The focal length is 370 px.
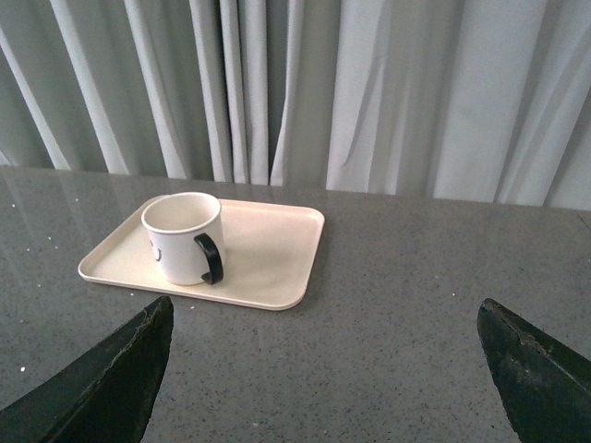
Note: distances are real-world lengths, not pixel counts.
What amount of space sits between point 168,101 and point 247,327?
17.64 inches

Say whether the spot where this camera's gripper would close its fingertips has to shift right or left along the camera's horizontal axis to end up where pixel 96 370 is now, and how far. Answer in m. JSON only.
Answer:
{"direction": "left", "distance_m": 0.046}

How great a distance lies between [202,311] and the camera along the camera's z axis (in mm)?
429

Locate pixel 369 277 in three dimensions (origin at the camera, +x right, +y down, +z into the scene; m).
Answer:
(0.095, 0.067, 0.475)

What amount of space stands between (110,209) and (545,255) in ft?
2.25

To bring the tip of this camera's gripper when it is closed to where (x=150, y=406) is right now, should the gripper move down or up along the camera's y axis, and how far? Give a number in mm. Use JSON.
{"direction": "down", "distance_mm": 21}

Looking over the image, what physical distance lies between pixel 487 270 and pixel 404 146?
238 millimetres

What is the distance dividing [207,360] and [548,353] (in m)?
0.35

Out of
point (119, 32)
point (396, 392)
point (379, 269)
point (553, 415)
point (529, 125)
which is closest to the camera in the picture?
point (553, 415)

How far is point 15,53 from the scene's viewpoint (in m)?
0.65

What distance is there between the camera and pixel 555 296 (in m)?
0.44

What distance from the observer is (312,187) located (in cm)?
70.3

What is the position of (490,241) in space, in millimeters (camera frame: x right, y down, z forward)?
(288, 23, 540)

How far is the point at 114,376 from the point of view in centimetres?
7.1

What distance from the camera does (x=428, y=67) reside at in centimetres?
54.4

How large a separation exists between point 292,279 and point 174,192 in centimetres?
33.7

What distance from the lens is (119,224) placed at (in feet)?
1.94

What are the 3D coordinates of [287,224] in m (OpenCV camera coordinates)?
(-0.013, -0.002, 0.582)

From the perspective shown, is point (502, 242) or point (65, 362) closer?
point (65, 362)

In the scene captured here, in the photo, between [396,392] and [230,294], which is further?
[230,294]

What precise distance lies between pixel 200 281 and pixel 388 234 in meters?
0.28

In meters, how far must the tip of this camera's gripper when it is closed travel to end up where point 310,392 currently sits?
0.27

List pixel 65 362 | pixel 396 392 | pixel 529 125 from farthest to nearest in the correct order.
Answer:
pixel 529 125
pixel 65 362
pixel 396 392

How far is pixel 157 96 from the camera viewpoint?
0.64 m

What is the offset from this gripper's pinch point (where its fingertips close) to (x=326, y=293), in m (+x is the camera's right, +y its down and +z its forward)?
(0.030, 0.061, 0.351)

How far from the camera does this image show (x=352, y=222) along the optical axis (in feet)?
1.93

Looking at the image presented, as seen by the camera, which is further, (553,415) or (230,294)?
(230,294)
